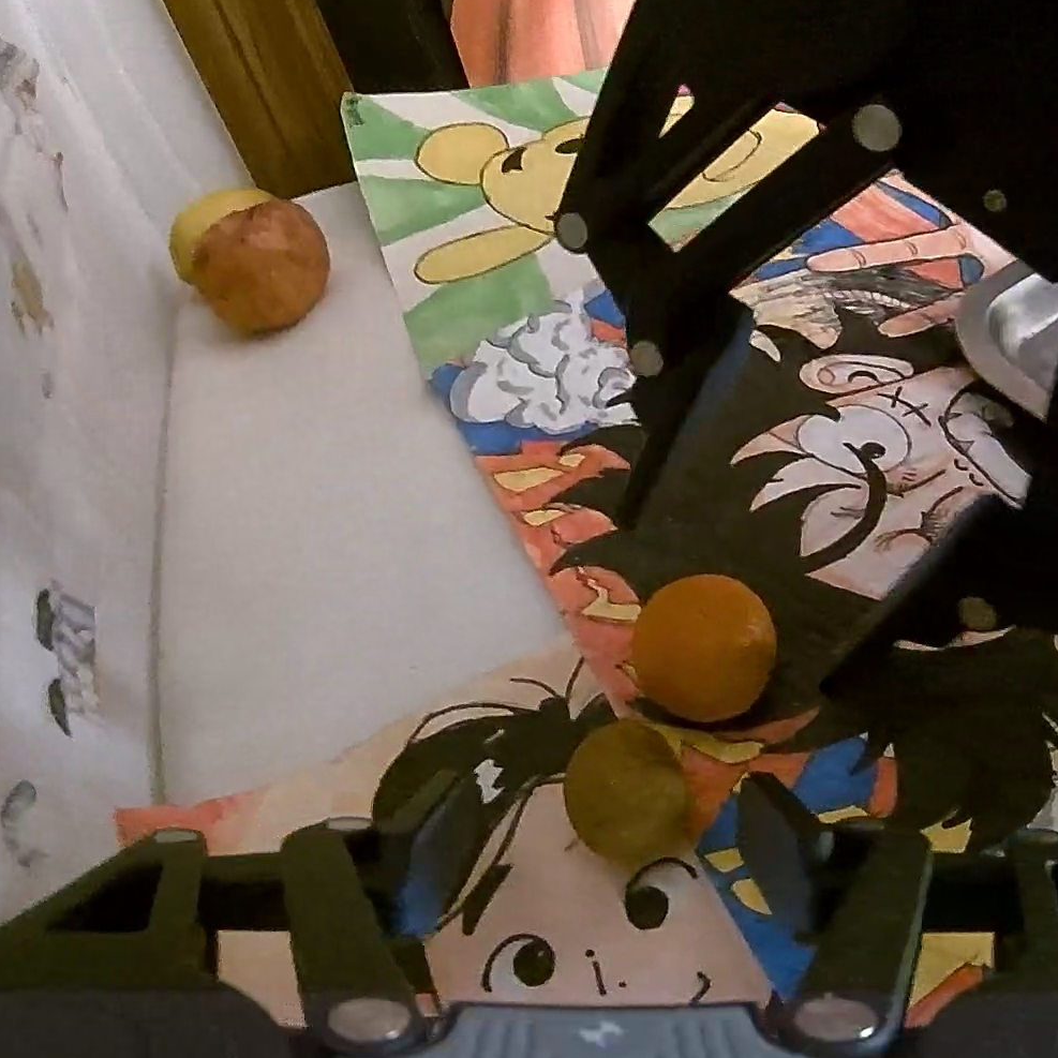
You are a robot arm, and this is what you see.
Prompt: Ranking the objects by how close they appear to the image's bottom edge, closest first, does the round orange fruit at (705,632) rank above the brownish fruit at (259,265)?
Response: Yes

Prompt: If I put my fingers on the right side of the brownish fruit at (259,265), from the camera's view, are they between the brownish fruit at (259,265) and the round orange fruit at (705,632)?
Response: Yes

Prompt: If the photo is cropped starting at the upper edge, would the brownish fruit at (259,265) be removed before the round orange fruit at (705,632)?
Response: Yes

